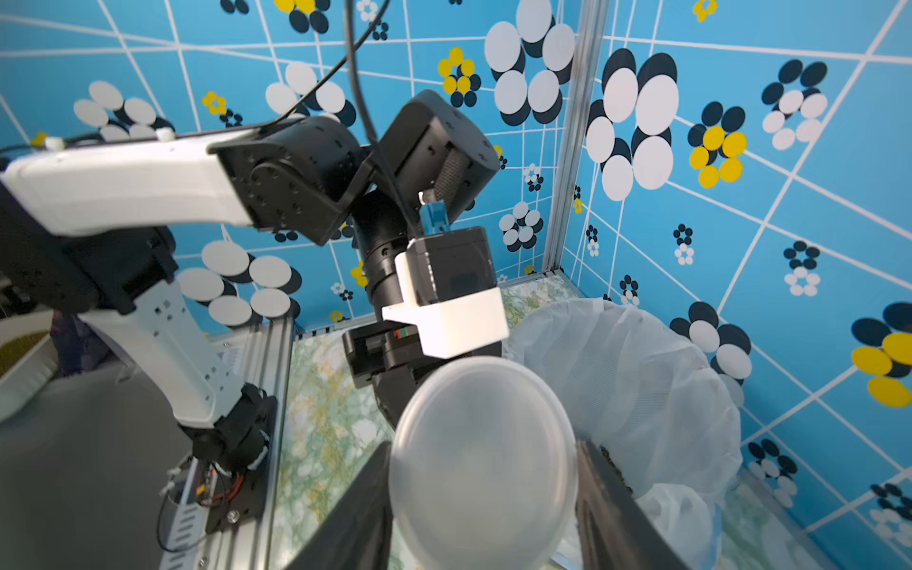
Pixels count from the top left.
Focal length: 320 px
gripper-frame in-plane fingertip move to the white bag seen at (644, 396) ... Right 22.3 centimeters, down 23.1 centimeters.
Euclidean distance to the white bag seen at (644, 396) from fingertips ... 40.8 centimeters.
